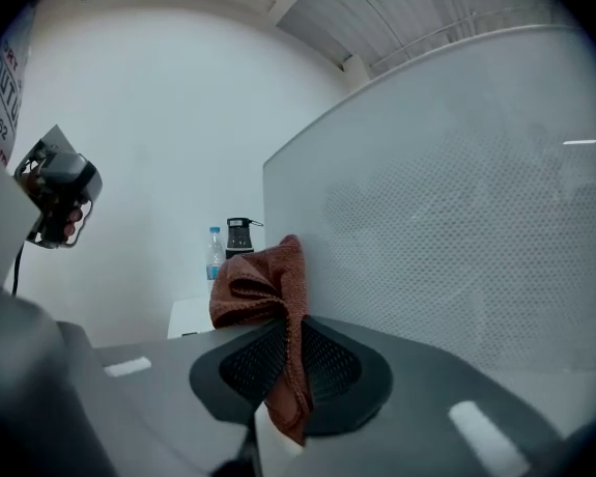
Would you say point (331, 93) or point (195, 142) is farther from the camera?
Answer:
point (331, 93)
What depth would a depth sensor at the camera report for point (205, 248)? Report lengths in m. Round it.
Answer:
0.49
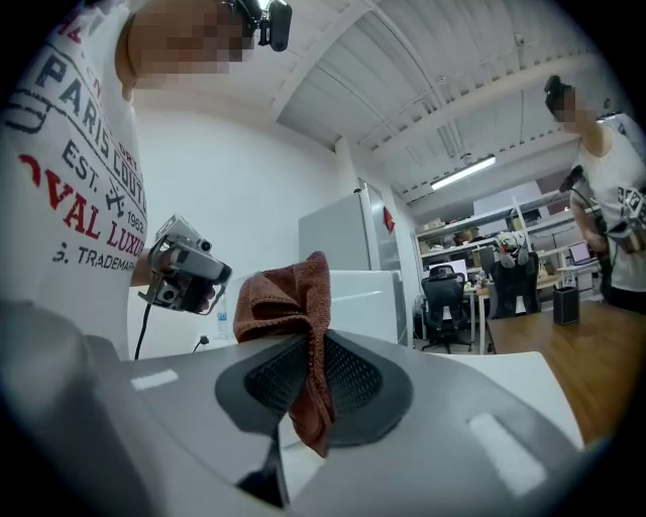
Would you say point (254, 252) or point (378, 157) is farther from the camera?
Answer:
point (378, 157)
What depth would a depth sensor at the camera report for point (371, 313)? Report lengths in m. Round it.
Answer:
0.27
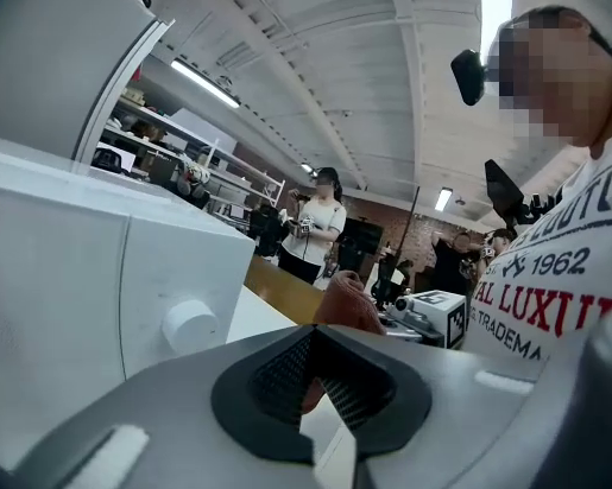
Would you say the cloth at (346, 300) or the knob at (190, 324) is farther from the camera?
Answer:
cloth
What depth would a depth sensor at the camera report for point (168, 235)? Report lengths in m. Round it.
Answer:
0.10
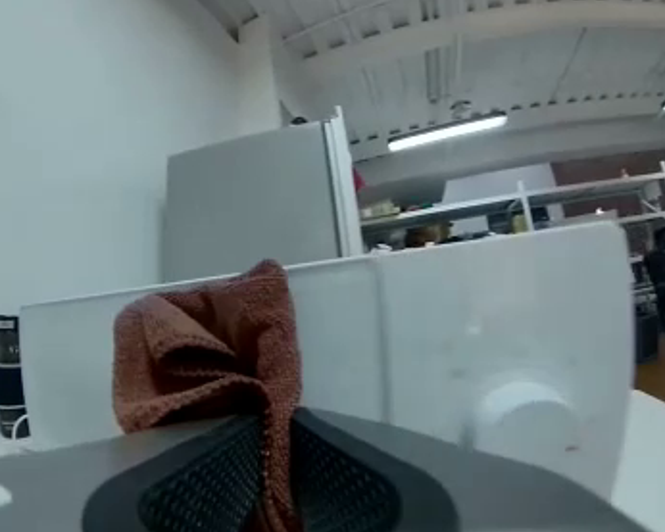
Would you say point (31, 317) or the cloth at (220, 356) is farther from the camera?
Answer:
point (31, 317)
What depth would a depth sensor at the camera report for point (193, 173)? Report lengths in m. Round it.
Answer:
0.78
